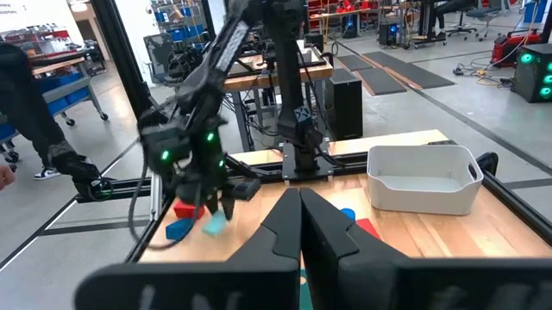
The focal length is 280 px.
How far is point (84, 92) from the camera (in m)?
3.639
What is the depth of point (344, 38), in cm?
611.0
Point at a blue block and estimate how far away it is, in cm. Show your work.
Location: (178, 228)
Edge pixels: (165, 236), (191, 223)
Apparent size = √((191 − 165)² + (236 − 223)²) = 29 px
True size ≈ 5.8 cm
Depth = focal length × true size / apparent size = 280 × 5.8 / 29 = 56.0 cm
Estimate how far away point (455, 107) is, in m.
2.826
